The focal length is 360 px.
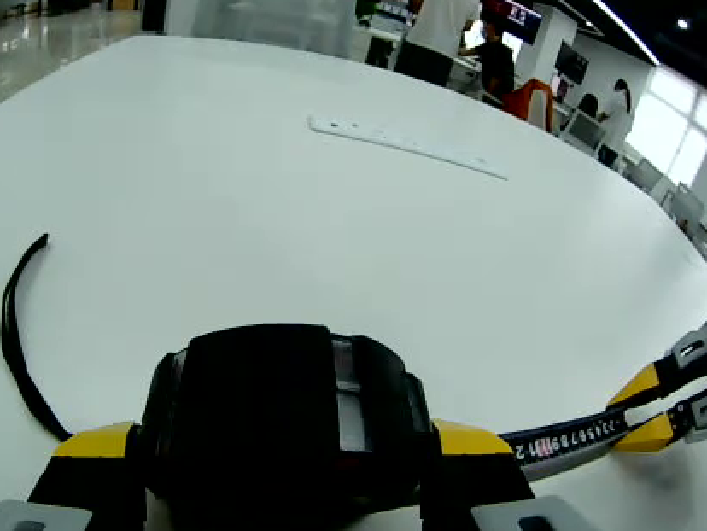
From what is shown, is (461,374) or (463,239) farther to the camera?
(463,239)

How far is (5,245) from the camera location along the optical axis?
0.153m

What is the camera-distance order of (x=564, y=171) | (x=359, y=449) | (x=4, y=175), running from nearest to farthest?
1. (x=359, y=449)
2. (x=4, y=175)
3. (x=564, y=171)

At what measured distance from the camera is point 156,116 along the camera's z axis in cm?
32.5

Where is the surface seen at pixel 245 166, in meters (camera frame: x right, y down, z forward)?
(-0.093, -0.086, 0.294)

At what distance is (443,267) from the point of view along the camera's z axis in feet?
0.893

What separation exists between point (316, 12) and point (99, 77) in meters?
0.708

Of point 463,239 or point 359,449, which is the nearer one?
point 359,449

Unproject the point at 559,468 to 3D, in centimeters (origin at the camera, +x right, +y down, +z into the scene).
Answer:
(12.8, 12.0, 16.6)

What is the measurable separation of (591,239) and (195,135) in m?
0.520

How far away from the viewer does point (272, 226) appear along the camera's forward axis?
9.70 inches

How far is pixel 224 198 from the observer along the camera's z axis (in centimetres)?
25.4

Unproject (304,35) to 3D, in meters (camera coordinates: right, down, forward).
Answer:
(-0.119, -0.660, 0.878)

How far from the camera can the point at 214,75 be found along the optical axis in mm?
469

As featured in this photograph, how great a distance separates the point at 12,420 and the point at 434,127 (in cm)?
61.1

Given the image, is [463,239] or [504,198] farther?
[504,198]

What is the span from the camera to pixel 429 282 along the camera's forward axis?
0.834 ft

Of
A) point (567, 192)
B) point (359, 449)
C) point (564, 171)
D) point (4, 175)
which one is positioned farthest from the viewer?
point (564, 171)

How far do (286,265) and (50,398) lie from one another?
0.516ft

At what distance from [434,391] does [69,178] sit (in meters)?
0.305

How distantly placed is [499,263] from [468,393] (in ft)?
0.481

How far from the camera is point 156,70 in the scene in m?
0.445

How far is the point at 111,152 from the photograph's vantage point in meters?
0.257
